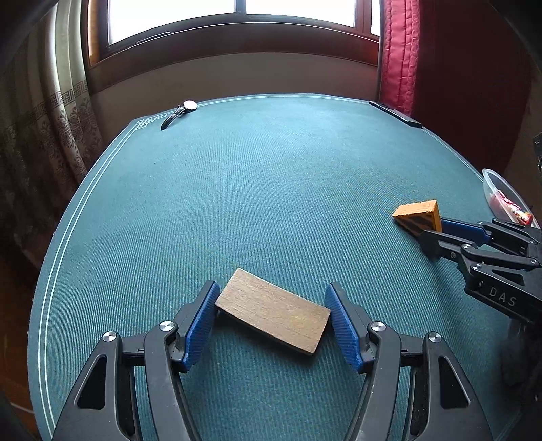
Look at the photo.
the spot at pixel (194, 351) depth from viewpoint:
7.1 cm.
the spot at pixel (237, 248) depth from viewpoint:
14.5 cm.
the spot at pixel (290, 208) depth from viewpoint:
17.1 cm.
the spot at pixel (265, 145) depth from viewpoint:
24.4 cm.
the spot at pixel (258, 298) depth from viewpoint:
10.7 cm.
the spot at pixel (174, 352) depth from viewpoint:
6.3 cm.
